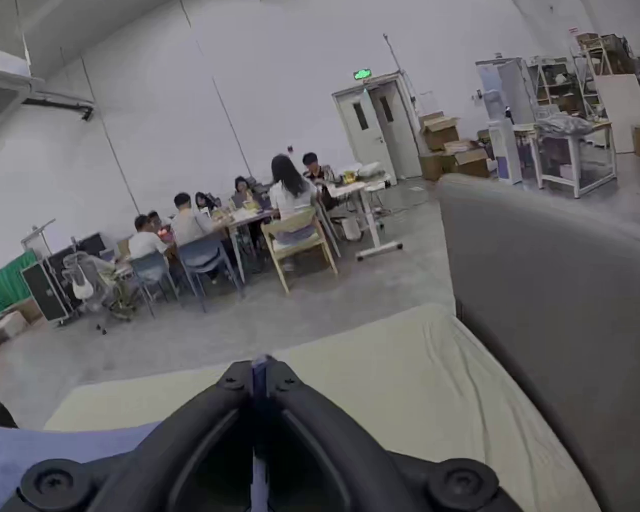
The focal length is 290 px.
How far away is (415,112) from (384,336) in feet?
18.880

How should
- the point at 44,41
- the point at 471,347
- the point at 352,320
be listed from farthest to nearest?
the point at 44,41 → the point at 352,320 → the point at 471,347

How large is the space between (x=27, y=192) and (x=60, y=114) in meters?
2.313

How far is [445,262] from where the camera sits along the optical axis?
7.998 feet

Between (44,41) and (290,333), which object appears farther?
(44,41)

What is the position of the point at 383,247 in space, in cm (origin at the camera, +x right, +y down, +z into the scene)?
(66.0, -8.9, 300.1)

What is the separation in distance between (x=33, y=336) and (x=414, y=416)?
22.126ft

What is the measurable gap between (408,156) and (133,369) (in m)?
6.302

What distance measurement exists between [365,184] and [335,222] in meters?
1.429

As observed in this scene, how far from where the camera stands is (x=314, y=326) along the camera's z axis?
2.166m

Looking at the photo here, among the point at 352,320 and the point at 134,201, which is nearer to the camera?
the point at 352,320

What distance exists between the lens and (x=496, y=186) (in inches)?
25.94

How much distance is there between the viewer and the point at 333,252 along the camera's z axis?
3466mm

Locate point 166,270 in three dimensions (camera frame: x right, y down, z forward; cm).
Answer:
(-179.5, 19.0, 308.8)

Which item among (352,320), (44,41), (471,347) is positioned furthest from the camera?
(44,41)

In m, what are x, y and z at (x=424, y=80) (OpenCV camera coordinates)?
(2.421, -3.652, 5.286)

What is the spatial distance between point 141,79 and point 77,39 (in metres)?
1.841

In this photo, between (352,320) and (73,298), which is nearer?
(352,320)

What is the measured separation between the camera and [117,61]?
4.108 m

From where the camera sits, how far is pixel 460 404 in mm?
697

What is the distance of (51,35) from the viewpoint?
8.571 feet

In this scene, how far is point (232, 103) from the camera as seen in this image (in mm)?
4898

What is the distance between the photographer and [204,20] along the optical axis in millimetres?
4212
